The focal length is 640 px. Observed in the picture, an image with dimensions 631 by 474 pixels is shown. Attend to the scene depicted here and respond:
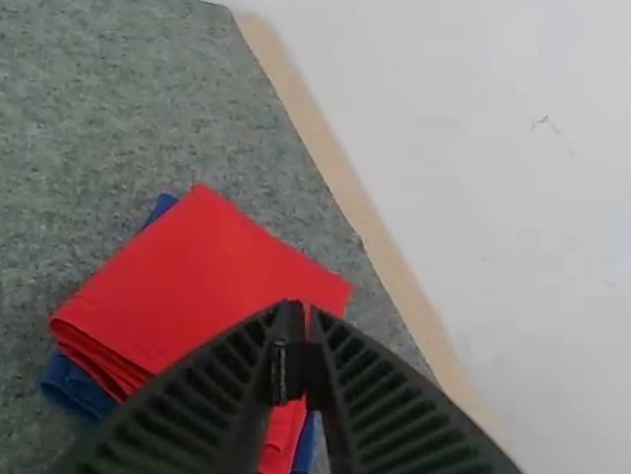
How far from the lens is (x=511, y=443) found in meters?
0.57

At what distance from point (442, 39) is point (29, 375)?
1.398 ft

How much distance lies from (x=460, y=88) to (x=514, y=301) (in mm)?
194

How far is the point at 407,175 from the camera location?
2.033ft

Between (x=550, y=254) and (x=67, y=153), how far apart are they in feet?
1.24

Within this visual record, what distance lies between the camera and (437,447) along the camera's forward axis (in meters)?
0.09

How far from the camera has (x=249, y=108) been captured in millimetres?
603

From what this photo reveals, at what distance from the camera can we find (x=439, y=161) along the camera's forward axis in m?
0.59

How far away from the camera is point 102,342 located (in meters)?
0.34

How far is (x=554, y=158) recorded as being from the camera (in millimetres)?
512

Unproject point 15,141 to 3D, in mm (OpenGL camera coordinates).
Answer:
(-198, 64, -436)

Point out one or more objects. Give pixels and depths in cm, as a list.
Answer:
- folded blue shirt (67, 381): 35.0 cm
- folded red shirt (199, 279): 40.4 cm

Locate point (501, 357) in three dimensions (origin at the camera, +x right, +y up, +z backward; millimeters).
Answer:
(165, -107, -571)

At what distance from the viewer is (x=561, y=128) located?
1.655 feet

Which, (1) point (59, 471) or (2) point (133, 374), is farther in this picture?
(2) point (133, 374)

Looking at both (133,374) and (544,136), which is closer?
(133,374)

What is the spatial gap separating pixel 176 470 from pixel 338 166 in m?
0.56

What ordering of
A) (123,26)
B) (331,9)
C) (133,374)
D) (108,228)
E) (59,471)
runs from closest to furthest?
(59,471), (133,374), (108,228), (123,26), (331,9)
